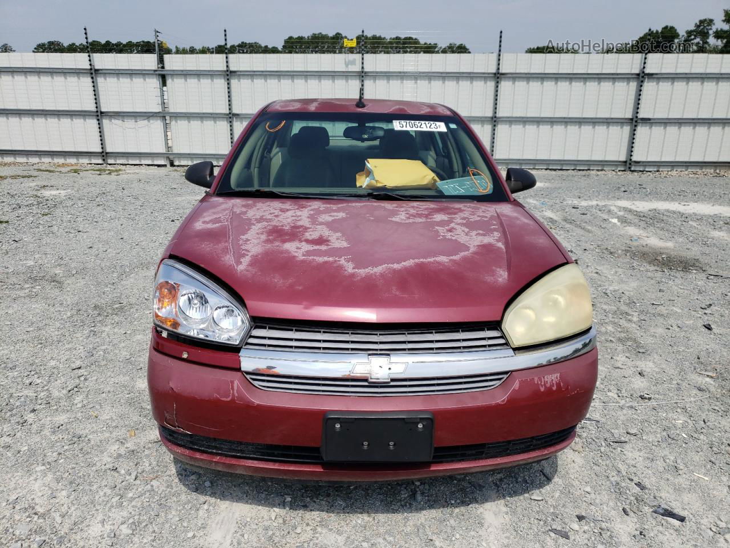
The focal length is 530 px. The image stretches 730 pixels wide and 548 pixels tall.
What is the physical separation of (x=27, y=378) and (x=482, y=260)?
2.53 meters

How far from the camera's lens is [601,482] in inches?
85.4

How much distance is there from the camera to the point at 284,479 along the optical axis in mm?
2127

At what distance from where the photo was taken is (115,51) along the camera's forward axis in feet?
41.4

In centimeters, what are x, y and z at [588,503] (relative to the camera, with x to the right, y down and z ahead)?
(86, 89, 204)

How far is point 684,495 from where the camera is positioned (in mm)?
2086

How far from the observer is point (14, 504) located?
6.40 ft

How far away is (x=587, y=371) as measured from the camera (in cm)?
180

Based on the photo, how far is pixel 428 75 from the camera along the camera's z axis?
12.2 metres

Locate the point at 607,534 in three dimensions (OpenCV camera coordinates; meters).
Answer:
(0.86, 0.93, 1.88)

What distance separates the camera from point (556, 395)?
1729 mm

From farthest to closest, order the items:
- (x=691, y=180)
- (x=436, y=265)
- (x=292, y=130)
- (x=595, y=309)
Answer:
(x=691, y=180)
(x=595, y=309)
(x=292, y=130)
(x=436, y=265)

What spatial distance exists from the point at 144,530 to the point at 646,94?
1360 cm

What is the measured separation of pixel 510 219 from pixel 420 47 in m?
11.1

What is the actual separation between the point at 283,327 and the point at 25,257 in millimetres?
4576

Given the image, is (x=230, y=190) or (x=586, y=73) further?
(x=586, y=73)

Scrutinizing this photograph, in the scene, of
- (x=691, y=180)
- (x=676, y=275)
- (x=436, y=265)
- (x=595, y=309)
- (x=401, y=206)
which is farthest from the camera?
(x=691, y=180)

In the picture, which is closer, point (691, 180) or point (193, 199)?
point (193, 199)

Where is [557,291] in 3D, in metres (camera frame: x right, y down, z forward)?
(0.68, 0.06, 1.87)

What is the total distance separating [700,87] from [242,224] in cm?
1352

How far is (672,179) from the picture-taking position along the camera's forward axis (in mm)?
11734

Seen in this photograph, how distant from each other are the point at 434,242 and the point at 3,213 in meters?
7.17

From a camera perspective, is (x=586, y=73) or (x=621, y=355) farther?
(x=586, y=73)
